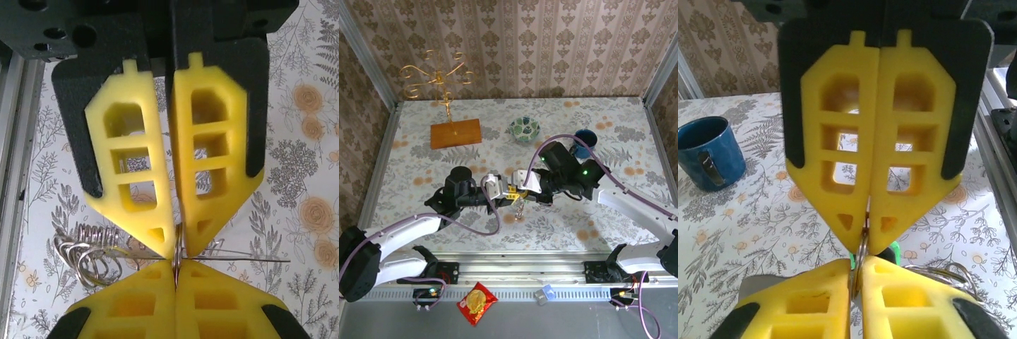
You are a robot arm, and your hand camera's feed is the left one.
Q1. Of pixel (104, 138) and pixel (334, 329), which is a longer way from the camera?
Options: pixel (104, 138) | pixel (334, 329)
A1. pixel (334, 329)

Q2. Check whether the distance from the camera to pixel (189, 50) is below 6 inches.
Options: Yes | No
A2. Yes

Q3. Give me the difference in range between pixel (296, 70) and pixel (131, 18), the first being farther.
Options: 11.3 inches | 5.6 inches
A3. 11.3 inches

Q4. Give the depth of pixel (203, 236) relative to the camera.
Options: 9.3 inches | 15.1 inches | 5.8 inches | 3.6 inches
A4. 3.6 inches

